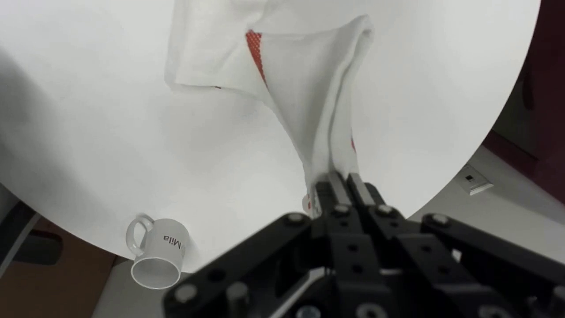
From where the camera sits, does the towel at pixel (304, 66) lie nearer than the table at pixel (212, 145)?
yes
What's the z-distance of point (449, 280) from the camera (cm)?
approx. 8.6 cm
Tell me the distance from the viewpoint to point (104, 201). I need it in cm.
approx. 59.0 cm
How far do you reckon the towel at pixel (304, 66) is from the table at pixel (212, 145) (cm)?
approx. 40.6 cm
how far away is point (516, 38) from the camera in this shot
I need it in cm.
approx. 50.3 cm
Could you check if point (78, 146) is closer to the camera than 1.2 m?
yes
